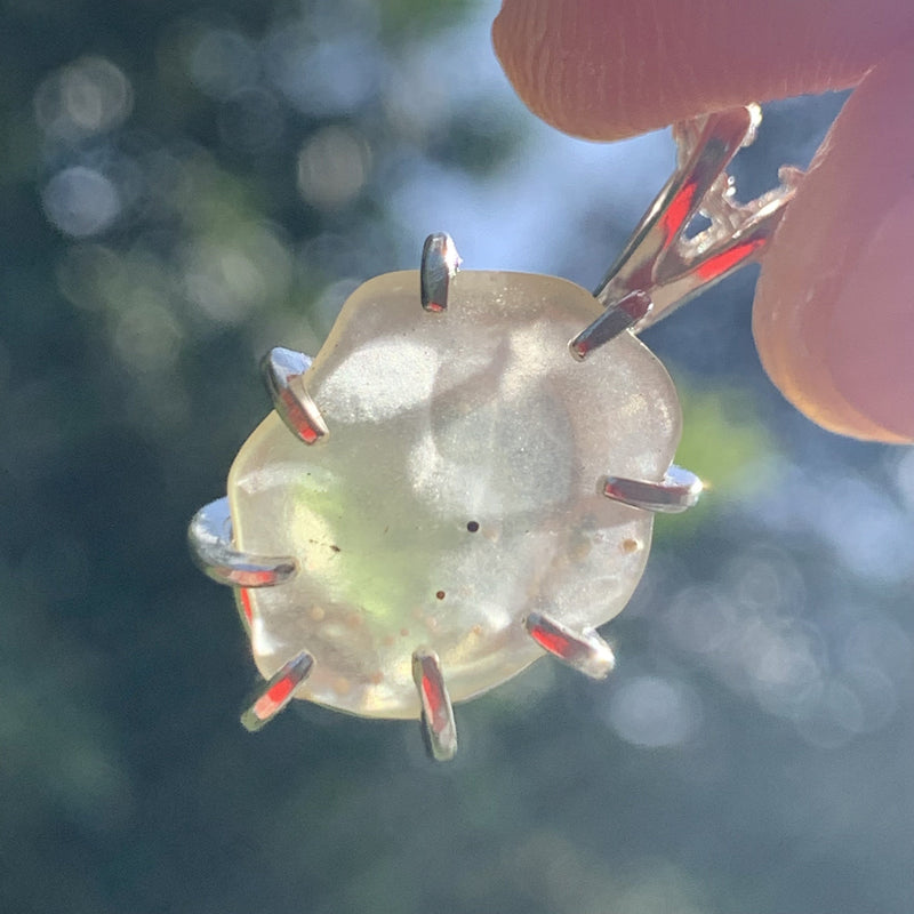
> Guess how far the pendant is from the lens. I need it in cm. No need to be exact. Spell it out.
five centimetres
> How long does the pendant measure from end to end (cm)? No need to be exact. Spell it out.
three centimetres
